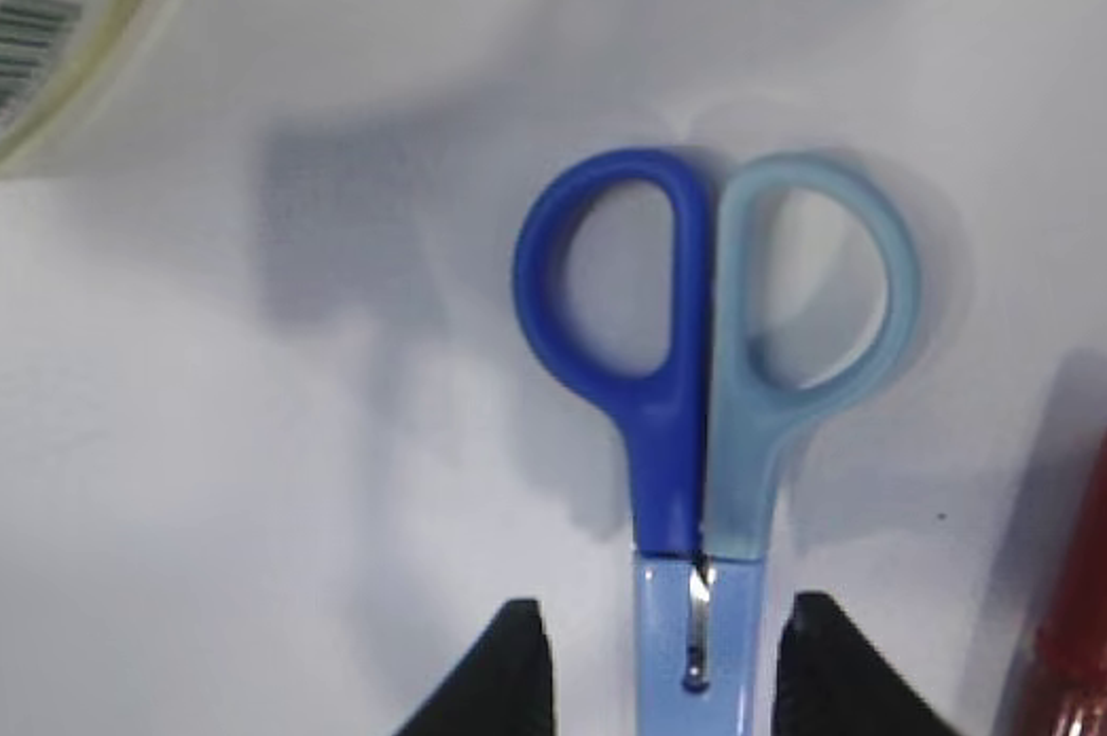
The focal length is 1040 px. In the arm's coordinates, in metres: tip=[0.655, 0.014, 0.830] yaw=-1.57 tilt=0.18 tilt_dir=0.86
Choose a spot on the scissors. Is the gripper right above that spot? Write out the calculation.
Scissors: at (708, 426)
Going straight down, the gripper lands at: (675, 545)
Error right in the image ≈ 0.004 m
Error up in the image ≈ 0.016 m
Image right, in the arm's axes = (cos(yaw), sin(yaw)) = (cos(-1.57), sin(-1.57)) = (0.001, -1.000)
Image up, in the arm's axes = (-sin(yaw), cos(yaw)) = (1.000, 0.001)
Move = error right × image right + error up × image up = 0.004 × (0.001, -1.000) + 0.016 × (1.000, 0.001) = (0.016, -0.004) m
Goal = tip + move = (0.655, 0.014) + (0.016, -0.004) = (0.671, 0.010) m
Length of the move = √(0.016² + (-0.004)²) = 0.016 m
Lined up (within 0.02 m)? 0.016 < 0.02, so yes
